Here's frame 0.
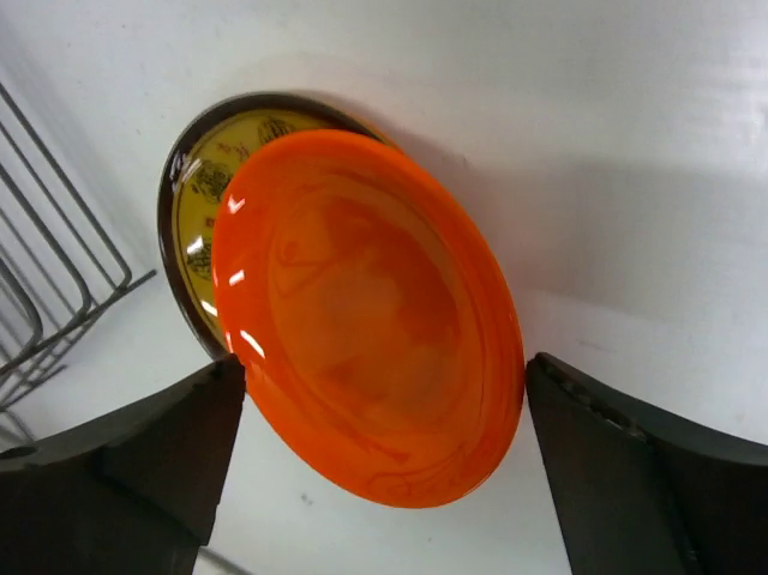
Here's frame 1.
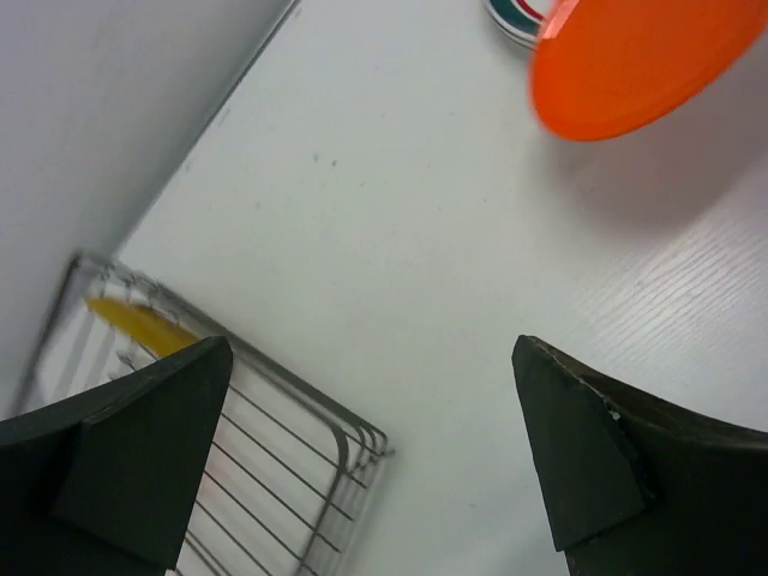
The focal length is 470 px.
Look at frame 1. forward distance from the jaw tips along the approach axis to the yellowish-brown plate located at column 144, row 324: 145mm
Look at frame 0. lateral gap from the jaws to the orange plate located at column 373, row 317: left: 3mm
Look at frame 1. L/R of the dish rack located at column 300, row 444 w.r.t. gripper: left
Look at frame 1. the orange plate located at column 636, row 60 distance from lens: 251mm
